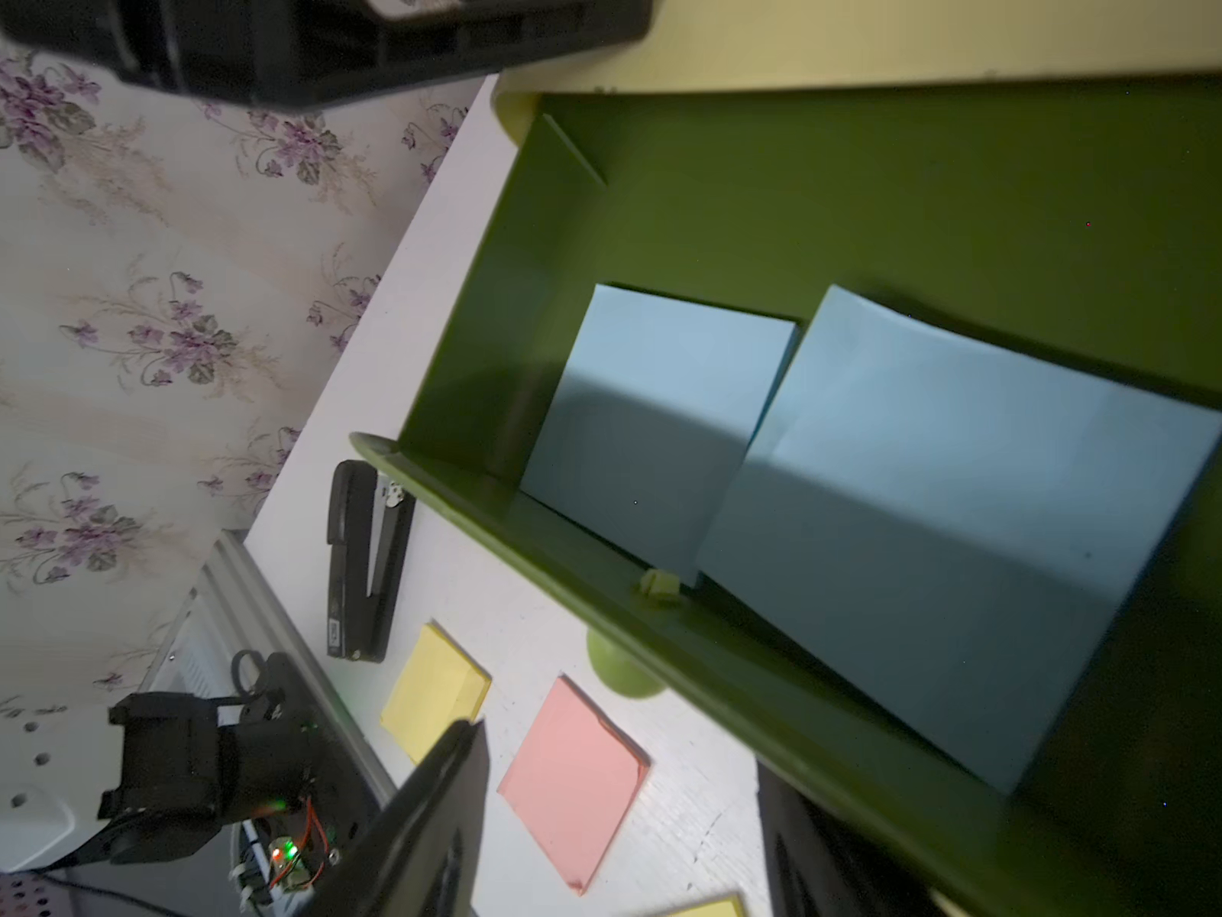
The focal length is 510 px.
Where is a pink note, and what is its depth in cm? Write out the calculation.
Location: (577, 772)
Edge pixels: (515, 756), (624, 814)
Apparent span = √((624 - 515)² + (814 - 756)²) = 123 px
Real span ≈ 7.6 cm
Distance = focal length · real span / apparent span = 510 · 7.6 / 123 = 31.5 cm
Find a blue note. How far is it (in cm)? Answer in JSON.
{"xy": [674, 367], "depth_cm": 15.6}
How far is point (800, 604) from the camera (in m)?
0.125
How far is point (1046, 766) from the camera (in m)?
0.099
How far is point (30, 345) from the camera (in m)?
0.448
